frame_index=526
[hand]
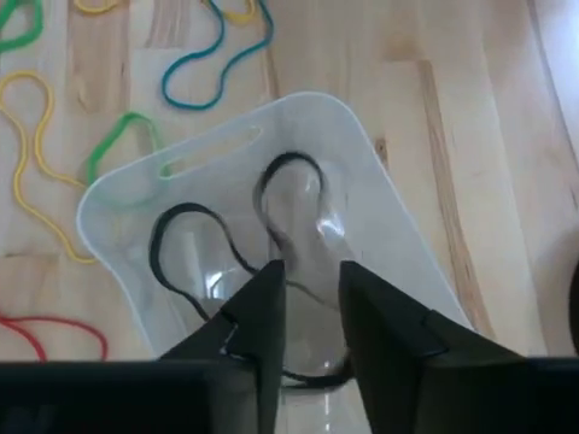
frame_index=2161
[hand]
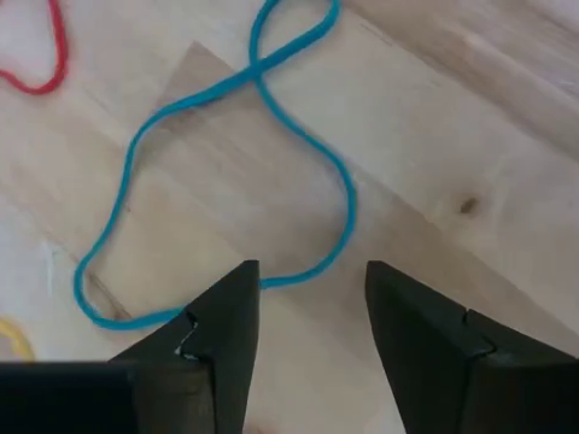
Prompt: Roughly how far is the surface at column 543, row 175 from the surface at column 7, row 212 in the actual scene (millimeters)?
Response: That's roughly 178 mm.

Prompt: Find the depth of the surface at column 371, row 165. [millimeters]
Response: It's 108 mm away.

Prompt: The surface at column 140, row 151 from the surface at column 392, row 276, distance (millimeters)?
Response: approx 89 mm

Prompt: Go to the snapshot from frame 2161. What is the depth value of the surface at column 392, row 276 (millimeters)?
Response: The depth is 96 mm.

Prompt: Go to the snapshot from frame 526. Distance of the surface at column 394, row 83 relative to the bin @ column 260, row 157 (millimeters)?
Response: Approximately 113 mm.

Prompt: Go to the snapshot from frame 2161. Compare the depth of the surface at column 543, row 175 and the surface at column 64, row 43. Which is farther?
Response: The surface at column 64, row 43 is further.

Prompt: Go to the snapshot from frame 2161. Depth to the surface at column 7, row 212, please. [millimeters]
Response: Roughly 147 mm from the viewpoint.

